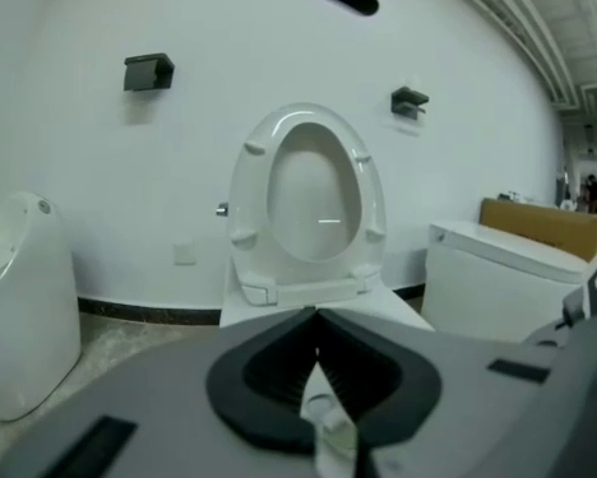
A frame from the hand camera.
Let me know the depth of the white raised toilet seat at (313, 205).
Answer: 17.6 inches.
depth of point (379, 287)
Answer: 17.7 inches.
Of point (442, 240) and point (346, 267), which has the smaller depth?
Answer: Point (346, 267).
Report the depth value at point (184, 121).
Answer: 23.1 inches.
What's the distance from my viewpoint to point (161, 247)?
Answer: 27.6 inches.
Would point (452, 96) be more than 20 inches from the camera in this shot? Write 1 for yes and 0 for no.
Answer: 1
